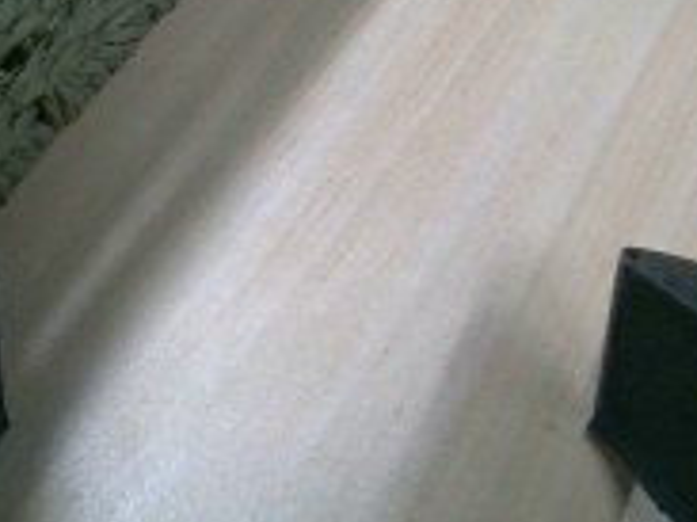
**Question:** please estimate depth for the spot at pixel (409, 89)
a) 60 millimetres
b) 129 millimetres
**Answer:** b)

**Question:** Of the spot at pixel (417, 512) and the spot at pixel (279, 51), which is a longer way from the camera?
a) the spot at pixel (279, 51)
b) the spot at pixel (417, 512)
**Answer:** a)

**Question:** For this image, determine the depth of the spot at pixel (405, 489).
a) 251 millimetres
b) 158 millimetres
c) 99 millimetres
d) 63 millimetres
**Answer:** c)

